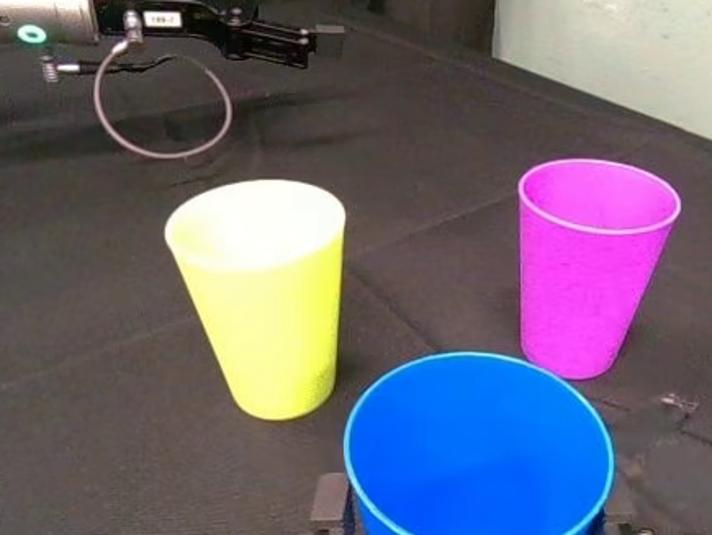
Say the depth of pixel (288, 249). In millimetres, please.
274
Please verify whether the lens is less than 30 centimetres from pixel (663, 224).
yes
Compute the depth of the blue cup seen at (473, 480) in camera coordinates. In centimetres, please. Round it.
19
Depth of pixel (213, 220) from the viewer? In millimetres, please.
259
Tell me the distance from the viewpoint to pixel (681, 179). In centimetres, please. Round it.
44
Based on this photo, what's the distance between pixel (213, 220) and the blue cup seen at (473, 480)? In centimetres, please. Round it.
14
